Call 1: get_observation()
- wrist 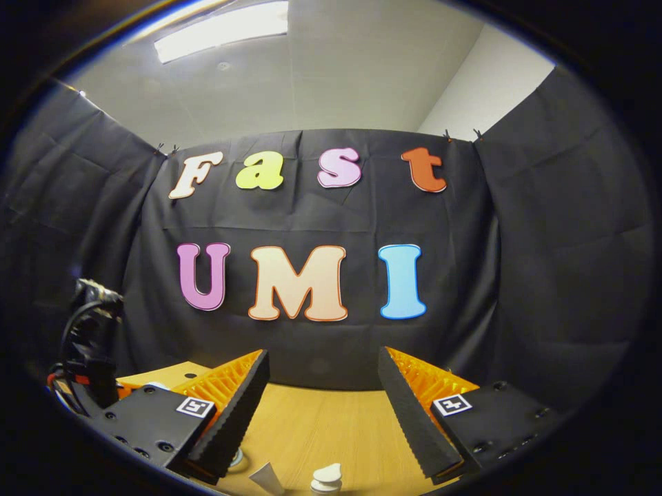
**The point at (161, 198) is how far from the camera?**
around 958 millimeters

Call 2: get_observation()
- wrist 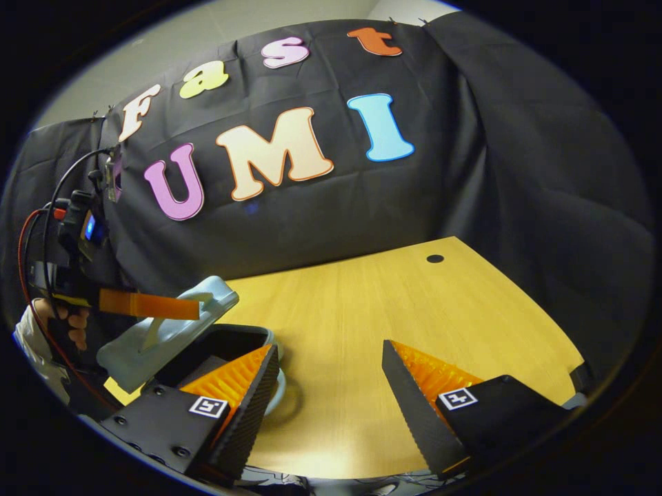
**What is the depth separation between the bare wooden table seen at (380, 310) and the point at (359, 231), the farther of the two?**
around 268 millimeters

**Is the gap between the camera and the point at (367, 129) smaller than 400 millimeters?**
no

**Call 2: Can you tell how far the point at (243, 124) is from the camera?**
around 634 millimeters

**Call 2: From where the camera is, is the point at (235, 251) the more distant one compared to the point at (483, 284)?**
yes

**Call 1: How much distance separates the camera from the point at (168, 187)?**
around 986 millimeters

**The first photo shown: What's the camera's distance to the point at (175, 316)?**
around 771 millimeters

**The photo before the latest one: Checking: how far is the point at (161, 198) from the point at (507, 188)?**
around 1763 millimeters

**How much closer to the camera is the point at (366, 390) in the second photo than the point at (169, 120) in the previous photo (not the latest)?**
1616 millimeters

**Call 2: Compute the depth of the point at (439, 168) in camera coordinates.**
around 675 millimeters

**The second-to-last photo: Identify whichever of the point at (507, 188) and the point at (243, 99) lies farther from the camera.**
the point at (243, 99)

